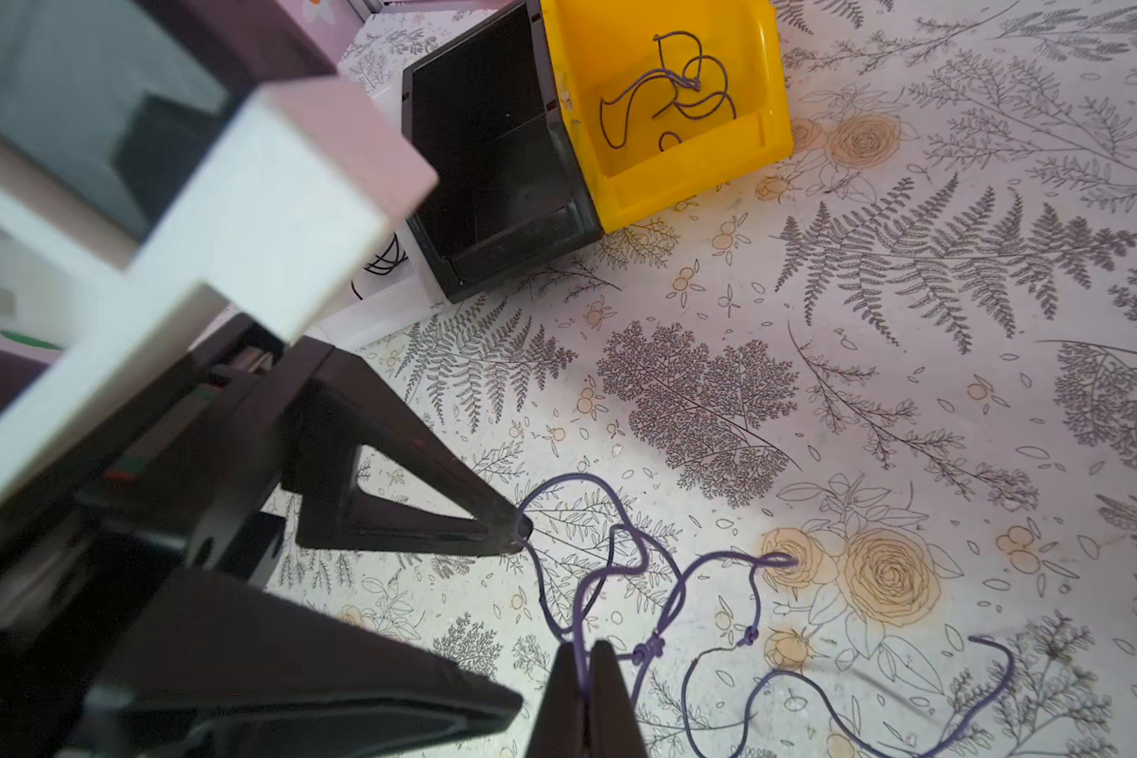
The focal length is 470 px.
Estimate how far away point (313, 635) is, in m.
0.091
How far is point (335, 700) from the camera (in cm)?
9.1
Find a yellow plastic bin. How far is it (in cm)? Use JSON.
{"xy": [601, 27], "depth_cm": 35.6}
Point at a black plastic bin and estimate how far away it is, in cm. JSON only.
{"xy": [535, 219], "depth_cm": 31.1}
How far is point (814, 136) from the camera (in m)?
0.304
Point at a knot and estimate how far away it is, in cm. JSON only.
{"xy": [647, 651], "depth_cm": 23.7}
